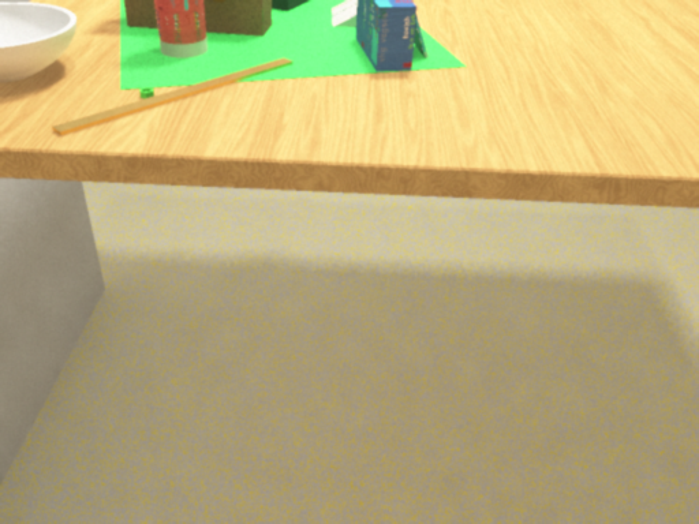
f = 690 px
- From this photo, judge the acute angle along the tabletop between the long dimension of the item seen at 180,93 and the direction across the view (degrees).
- 47 degrees.
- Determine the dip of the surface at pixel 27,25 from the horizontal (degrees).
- 52 degrees.
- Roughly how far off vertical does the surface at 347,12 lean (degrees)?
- 64 degrees.
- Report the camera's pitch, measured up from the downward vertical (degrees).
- 55 degrees.
